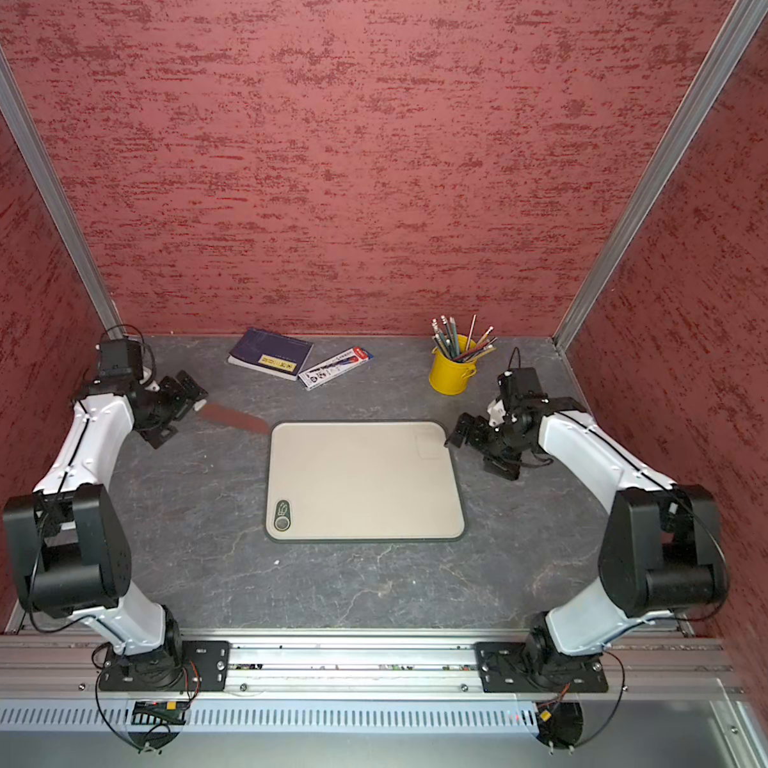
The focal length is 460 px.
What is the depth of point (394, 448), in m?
1.014
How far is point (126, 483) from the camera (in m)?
0.973
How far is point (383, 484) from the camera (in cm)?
95.2
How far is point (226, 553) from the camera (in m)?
0.878
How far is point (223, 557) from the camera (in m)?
0.871
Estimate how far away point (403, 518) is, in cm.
91.4
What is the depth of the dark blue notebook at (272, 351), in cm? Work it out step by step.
Edges: (238, 339), (305, 363)
Real span ≈ 18.9 cm
Span in pixels = sqrt((305 - 238)^2 + (363 - 339)^2) = 71 px
Distance = focal length * real span / span in pixels = 460 * 18.9 / 71 = 122.5 cm
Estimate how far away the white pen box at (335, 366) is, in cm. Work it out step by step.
Edges: (303, 382), (367, 350)
Real span ≈ 18.8 cm
Span in pixels = sqrt((367 - 303)^2 + (382 - 350)^2) = 72 px
Distance = focal length * real span / span in pixels = 460 * 18.8 / 72 = 120.1 cm
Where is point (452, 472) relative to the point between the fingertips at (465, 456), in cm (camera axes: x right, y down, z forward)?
-1.0, 4.2, 5.8
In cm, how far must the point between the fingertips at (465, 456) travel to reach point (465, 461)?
9.0
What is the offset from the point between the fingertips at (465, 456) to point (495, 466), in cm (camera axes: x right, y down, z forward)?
2.5, 0.2, -9.1
